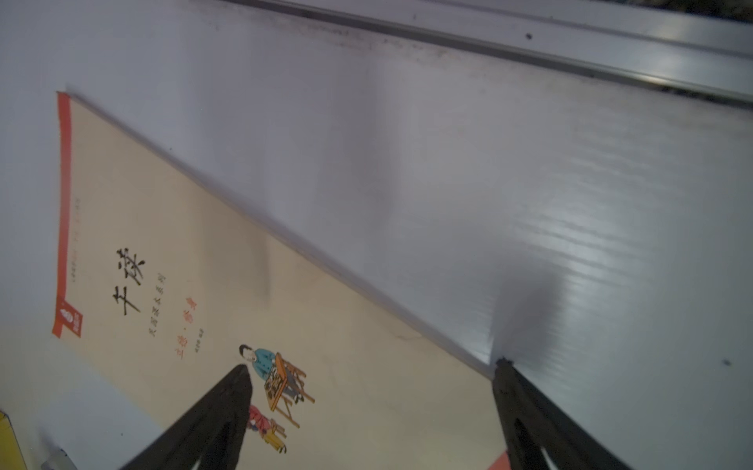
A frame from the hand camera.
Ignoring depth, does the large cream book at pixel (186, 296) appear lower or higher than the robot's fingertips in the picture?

higher

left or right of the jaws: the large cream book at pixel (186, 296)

left

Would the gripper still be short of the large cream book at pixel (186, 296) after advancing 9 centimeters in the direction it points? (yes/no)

no

